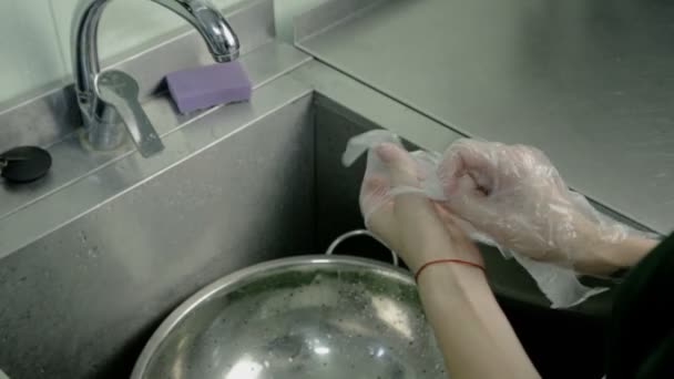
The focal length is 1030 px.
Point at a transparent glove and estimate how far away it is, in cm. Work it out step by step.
Position in the image: (524, 204)
Edge pixels: (445, 157), (618, 242)
Size in the image = √((618 − 445)² + (242 − 157)²) = 193 px
True size ≈ 18.6 cm
Depth = focal length × true size ÷ size in the image = 1030 × 18.6 ÷ 193 = 99.3 cm
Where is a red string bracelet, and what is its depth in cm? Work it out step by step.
Position in the image: (447, 260)
Edge pixels: (417, 270), (483, 266)
Size in the image = √((483 − 417)² + (270 − 266)²) = 66 px
True size ≈ 6.3 cm
Depth = focal length × true size ÷ size in the image = 1030 × 6.3 ÷ 66 = 98.3 cm
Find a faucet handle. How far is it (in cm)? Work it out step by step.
Position in the image: (129, 109)
Edge pixels: (105, 71), (155, 153)
Size in the image = √((155 − 105)² + (153 − 71)²) = 96 px
True size ≈ 9.7 cm
Depth = focal length × true size ÷ size in the image = 1030 × 9.7 ÷ 96 = 104.1 cm
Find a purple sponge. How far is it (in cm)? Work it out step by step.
Position in the image: (208, 86)
Edge pixels: (169, 90), (249, 81)
Size in the image = √((249 − 169)² + (90 − 81)²) = 81 px
True size ≈ 9.1 cm
Depth = focal length × true size ÷ size in the image = 1030 × 9.1 ÷ 81 = 115.7 cm
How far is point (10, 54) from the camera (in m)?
1.026
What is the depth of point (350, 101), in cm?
117.9
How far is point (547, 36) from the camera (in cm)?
133.9
